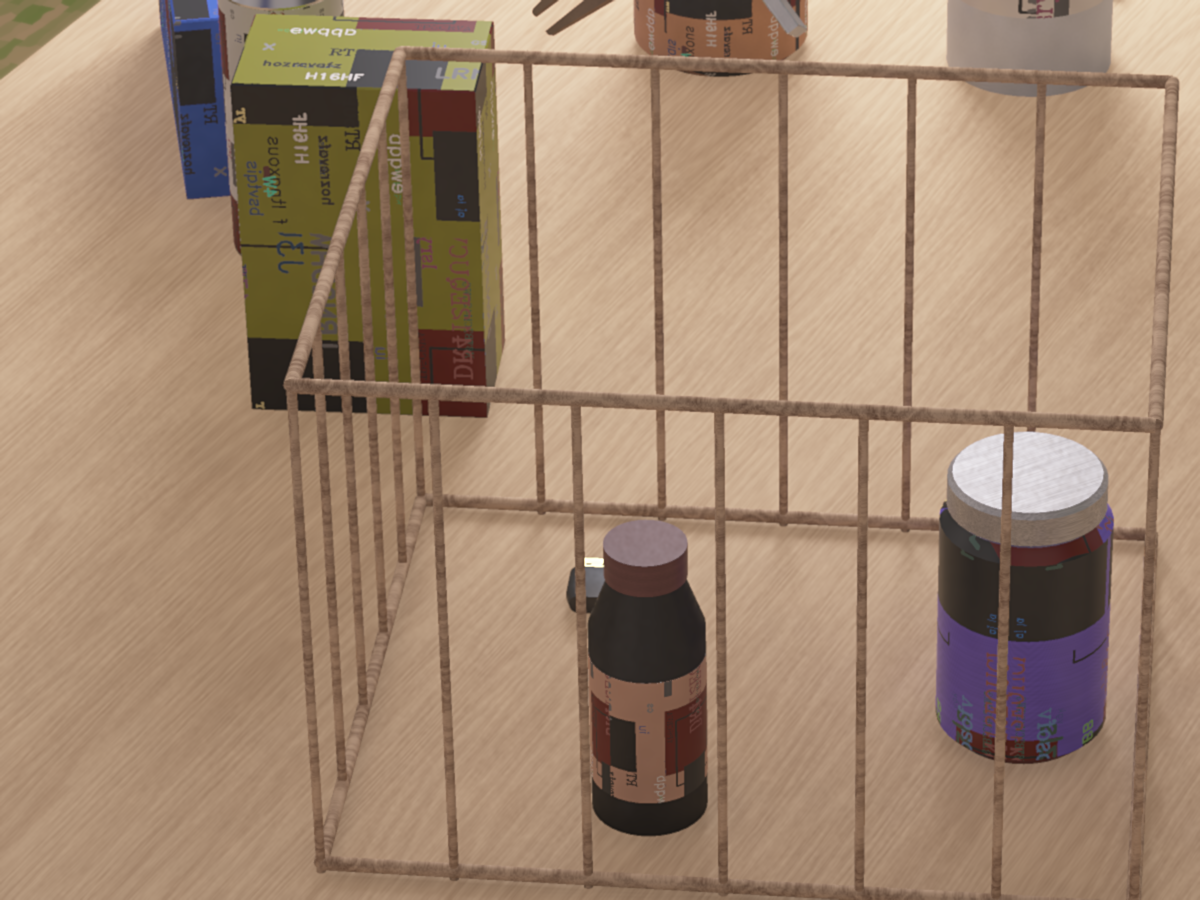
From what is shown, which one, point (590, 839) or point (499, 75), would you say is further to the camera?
point (499, 75)

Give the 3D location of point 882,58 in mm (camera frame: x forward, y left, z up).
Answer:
(2313, -131, 181)

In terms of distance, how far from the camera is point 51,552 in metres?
1.975

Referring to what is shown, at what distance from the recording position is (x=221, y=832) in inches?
71.48

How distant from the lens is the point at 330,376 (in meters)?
2.049

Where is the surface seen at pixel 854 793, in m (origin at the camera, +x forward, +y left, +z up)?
(1.828, -0.093, -0.125)

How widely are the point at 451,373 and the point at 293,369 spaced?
0.355 m

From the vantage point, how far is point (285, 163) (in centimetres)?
199.8

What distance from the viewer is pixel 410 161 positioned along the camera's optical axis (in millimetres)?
1991

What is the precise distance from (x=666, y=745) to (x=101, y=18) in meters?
0.703

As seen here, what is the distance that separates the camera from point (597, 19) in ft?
7.717

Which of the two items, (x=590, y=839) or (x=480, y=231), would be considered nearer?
(x=590, y=839)

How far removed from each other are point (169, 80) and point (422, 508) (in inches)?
15.17

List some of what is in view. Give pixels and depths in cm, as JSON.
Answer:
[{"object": "bottle", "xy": [647, 685], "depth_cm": 177.3}, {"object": "jar", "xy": [1040, 598], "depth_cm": 179.5}]

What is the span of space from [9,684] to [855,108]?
56.2 centimetres

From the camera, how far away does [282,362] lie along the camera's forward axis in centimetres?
204.8

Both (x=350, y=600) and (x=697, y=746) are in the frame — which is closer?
(x=697, y=746)

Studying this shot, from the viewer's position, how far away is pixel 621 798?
1802mm
